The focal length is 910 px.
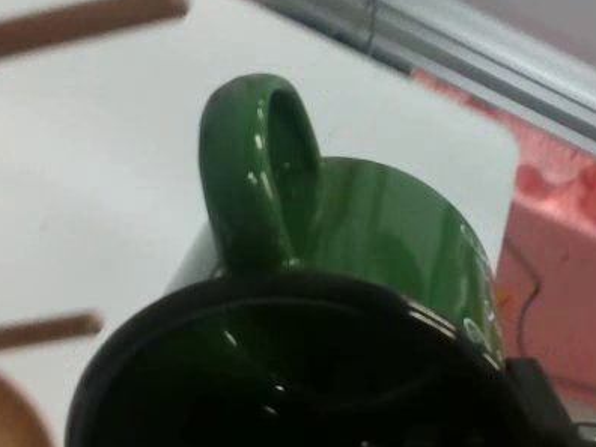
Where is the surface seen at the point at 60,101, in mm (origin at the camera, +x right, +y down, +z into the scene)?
(-150, -78, 594)

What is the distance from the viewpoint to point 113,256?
531mm

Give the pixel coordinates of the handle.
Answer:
(259,175)

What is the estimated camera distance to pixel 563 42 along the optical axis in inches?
42.84

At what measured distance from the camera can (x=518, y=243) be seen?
1.110m

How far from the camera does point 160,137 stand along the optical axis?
600 millimetres

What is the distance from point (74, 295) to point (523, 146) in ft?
2.267

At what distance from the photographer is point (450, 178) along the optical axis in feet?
2.179

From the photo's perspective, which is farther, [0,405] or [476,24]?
[476,24]

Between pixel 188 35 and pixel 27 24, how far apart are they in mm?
472

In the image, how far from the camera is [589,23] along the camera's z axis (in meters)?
1.062

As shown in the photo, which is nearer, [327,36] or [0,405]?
[0,405]

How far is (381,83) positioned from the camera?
0.709 meters

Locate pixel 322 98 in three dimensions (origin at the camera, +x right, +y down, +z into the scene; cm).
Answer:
(1.8, -9.3, 67.6)

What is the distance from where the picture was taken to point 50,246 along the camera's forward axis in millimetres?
523

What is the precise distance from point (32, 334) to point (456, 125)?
469mm

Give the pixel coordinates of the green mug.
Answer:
(383, 243)

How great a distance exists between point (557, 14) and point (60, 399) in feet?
2.641

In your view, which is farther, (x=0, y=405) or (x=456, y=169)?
(x=456, y=169)
